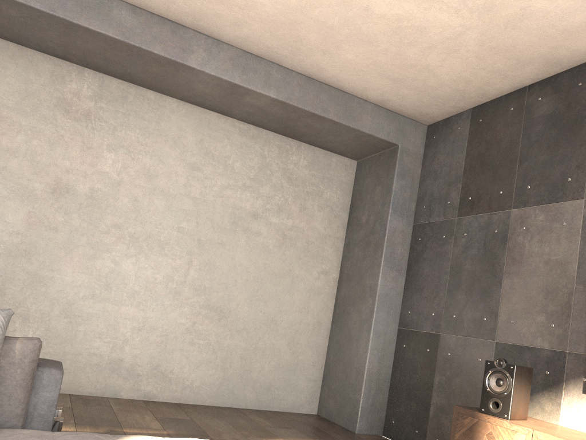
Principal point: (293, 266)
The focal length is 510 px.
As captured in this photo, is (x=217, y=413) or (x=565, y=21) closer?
(x=565, y=21)

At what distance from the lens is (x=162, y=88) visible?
14.8 feet

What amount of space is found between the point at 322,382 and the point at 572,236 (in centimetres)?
284

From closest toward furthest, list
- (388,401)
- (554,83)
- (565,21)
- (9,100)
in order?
(565,21) → (554,83) → (9,100) → (388,401)

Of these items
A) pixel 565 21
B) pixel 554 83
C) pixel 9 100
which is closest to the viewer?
pixel 565 21

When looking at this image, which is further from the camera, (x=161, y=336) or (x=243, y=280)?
(x=243, y=280)

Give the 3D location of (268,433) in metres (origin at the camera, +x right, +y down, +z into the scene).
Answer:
(-0.20, 1.34, 4.03)

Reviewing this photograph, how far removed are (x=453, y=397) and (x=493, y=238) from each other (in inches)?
51.7

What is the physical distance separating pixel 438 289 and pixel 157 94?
308 cm

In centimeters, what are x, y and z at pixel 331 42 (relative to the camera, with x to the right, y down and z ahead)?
(29, -172, 387)

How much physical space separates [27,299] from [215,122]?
2304mm

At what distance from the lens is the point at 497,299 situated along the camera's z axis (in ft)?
12.6

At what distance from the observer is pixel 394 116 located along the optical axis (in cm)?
487

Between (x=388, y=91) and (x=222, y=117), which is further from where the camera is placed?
(x=222, y=117)

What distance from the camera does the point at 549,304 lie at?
3.45 metres

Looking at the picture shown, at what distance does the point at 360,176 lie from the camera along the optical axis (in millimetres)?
5430

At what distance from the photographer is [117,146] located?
175 inches

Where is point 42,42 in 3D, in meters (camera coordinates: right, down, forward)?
(-2.00, -1.78, 4.03)

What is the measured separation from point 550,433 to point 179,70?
12.0 ft

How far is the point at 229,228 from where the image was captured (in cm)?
490

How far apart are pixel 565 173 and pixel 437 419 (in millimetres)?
2132

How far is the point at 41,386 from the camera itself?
6.55 ft

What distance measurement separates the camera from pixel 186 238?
4709 mm
